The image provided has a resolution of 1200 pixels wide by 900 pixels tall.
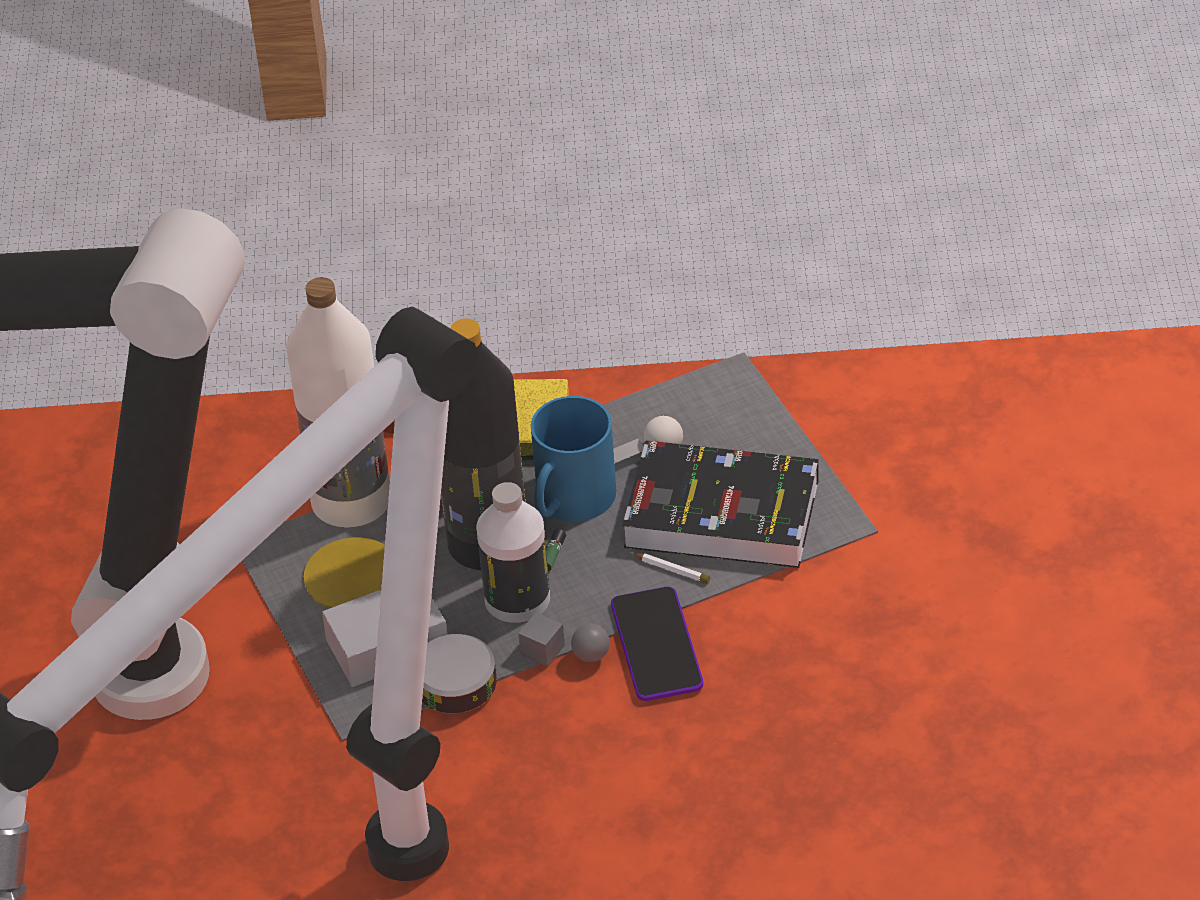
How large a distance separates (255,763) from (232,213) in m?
1.955

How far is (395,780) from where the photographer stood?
3.251 metres

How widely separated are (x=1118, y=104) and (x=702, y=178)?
26.27 inches

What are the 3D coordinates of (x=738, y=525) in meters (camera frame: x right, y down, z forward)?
(0.146, 0.080, 3.635)

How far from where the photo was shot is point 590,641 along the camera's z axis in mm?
3529

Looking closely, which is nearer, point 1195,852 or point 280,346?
point 1195,852

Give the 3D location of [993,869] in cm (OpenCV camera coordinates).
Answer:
(38.2, 40.7, 334.5)

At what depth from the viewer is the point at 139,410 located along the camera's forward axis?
322.9 centimetres

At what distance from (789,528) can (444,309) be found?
62.57 inches

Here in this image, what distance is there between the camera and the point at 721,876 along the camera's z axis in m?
3.357

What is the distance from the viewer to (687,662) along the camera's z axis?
3.538 m

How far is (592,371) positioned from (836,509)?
1.145 ft

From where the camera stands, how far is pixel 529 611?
3592mm

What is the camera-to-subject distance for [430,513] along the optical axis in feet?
10.174

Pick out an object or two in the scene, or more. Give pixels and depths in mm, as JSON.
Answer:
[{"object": "phone", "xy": [656, 643], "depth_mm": 3559}, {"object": "book", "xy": [721, 503], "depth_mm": 3659}]

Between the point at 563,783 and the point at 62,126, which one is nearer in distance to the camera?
the point at 563,783

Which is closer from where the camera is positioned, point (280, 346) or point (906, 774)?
point (906, 774)

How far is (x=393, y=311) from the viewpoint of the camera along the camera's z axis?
5.132 metres
